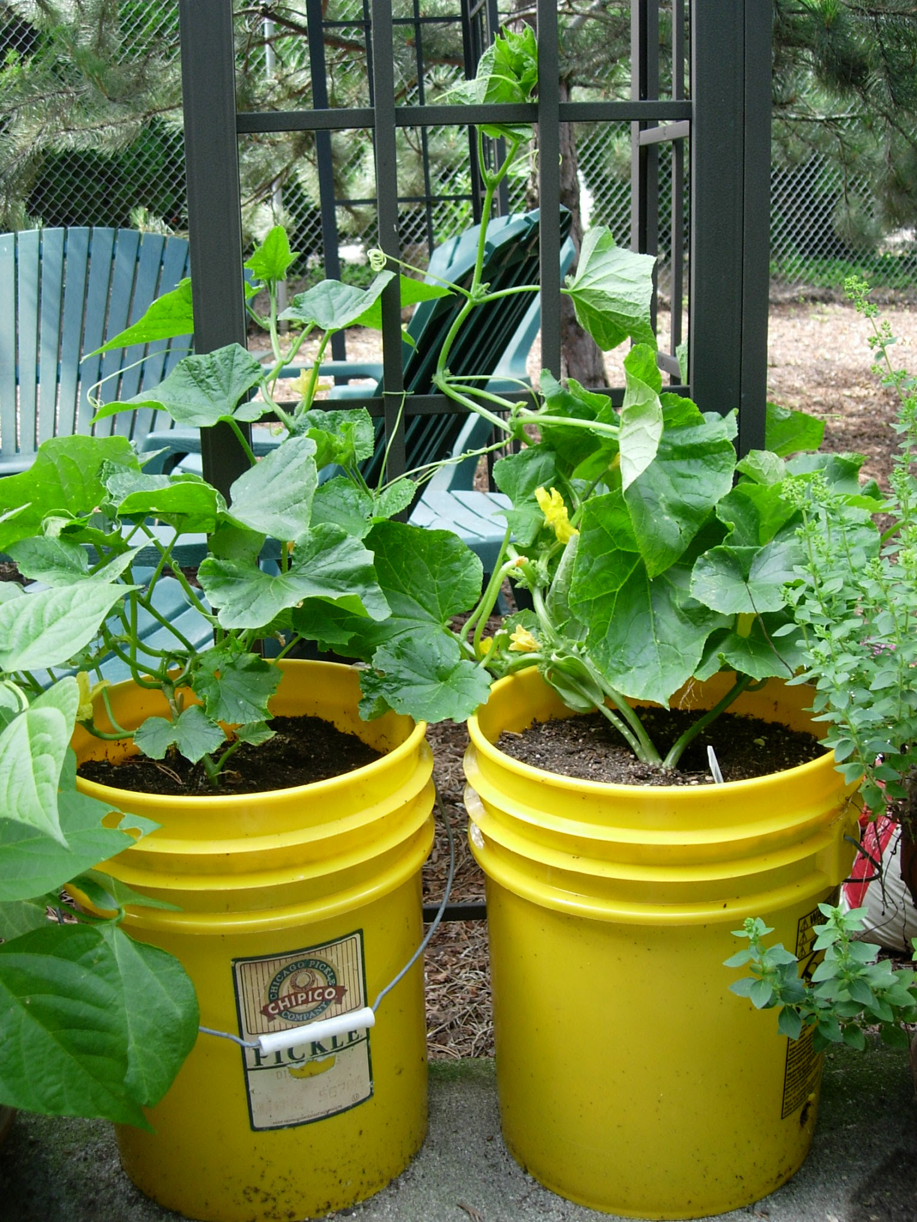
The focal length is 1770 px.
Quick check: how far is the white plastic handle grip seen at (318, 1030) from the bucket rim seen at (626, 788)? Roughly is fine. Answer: around 1 ft
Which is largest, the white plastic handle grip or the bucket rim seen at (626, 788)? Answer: the bucket rim
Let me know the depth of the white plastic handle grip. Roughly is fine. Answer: around 5 ft
